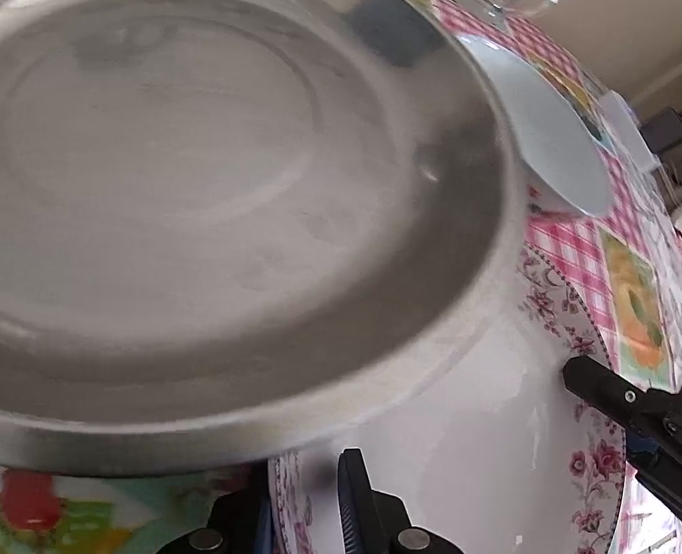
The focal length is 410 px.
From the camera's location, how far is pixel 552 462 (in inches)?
6.38

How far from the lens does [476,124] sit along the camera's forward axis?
137 mm

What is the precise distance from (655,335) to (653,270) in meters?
0.08

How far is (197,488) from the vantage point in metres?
0.10

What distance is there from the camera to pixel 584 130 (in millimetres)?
210

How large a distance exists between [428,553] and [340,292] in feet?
0.23

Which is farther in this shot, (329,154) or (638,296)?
(638,296)

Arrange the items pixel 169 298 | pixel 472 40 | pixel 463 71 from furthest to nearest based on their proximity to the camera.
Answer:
1. pixel 472 40
2. pixel 463 71
3. pixel 169 298

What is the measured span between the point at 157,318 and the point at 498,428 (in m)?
0.14

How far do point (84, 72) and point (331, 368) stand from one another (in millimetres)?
134

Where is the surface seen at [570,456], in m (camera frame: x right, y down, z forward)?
(0.114, 0.080, 0.164)

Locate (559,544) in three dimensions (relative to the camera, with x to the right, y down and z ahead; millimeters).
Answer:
(107, 117, 143)

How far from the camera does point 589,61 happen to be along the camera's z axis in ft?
1.76

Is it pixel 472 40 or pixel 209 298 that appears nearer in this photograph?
pixel 209 298

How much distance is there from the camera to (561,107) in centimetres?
21.4

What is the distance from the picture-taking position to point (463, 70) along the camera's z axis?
0.483 ft

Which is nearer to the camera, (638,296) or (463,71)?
(463,71)

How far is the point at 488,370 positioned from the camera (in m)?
0.16

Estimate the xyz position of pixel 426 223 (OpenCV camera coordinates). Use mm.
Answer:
(27, -17, 128)

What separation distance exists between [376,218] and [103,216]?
0.08 meters

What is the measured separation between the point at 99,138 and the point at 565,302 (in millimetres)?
198

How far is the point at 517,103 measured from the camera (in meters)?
0.22

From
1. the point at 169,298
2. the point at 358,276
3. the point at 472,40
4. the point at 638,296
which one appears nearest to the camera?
the point at 169,298
